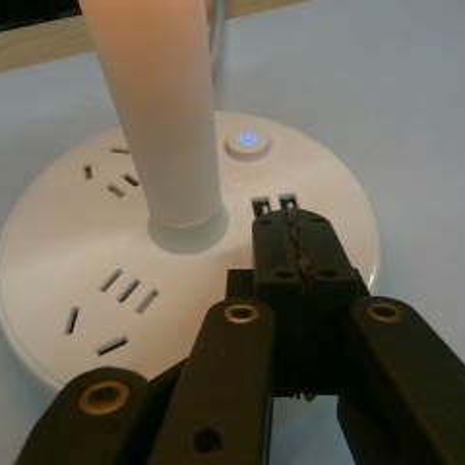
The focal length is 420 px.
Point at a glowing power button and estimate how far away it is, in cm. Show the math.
Location: (247, 142)
Edges: (225, 145), (270, 145)
Size in pixels = 270 − 225 = 45 px
True size ≈ 1.5 cm
Distance from the camera = focal length × true size ÷ size in pixels = 420 × 1.5 ÷ 45 = 14.0 cm
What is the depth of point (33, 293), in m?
0.115
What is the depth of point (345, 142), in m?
0.193
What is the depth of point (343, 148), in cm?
19.1
